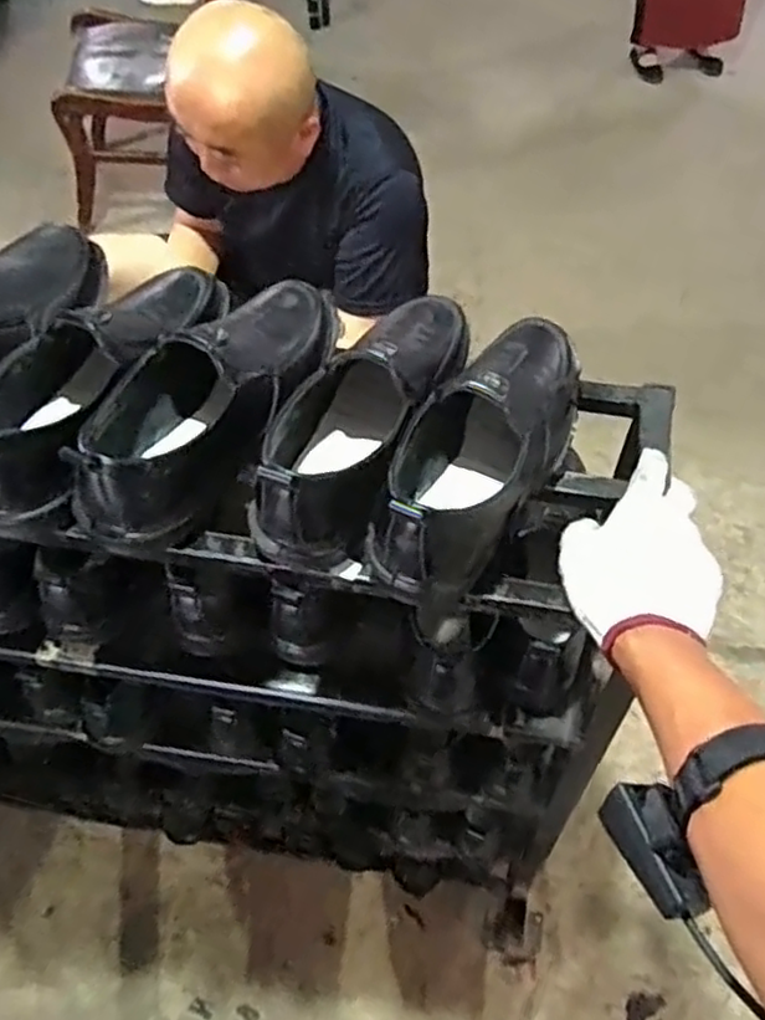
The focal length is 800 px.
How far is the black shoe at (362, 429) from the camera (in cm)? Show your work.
Edges: (433, 294), (288, 566)
Actual span parallel to the image plane ≈ 22.8 cm
Apparent span = √((433 − 288)² + (566 − 294)²) = 308 px
Depth = focal length × actual span / apparent span = 800 × 22.8 / 308 = 59.2 cm
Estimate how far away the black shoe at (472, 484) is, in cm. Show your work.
Edges: (565, 333), (387, 584)
Actual span parallel to the image plane ≈ 22.8 cm
Apparent span = √((565 − 387)² + (584 − 333)²) = 308 px
Depth = focal length × actual span / apparent span = 800 × 22.8 / 308 = 59.2 cm
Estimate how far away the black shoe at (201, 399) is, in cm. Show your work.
Edges: (294, 282), (105, 545)
Actual span parallel to the image plane ≈ 24.0 cm
Apparent span = √((294 − 105)² + (545 − 282)²) = 324 px
Depth = focal length × actual span / apparent span = 800 × 24.0 / 324 = 59.3 cm
